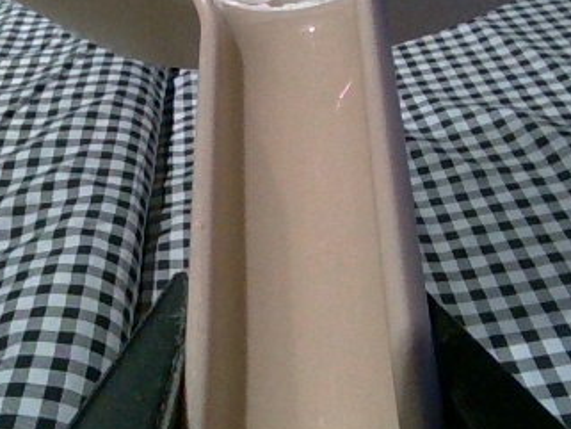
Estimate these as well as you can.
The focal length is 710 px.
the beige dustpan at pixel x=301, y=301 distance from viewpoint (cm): 9.8
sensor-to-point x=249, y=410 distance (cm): 8.9
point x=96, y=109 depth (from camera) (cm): 64.7
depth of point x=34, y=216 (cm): 53.9
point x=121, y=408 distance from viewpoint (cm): 7.3
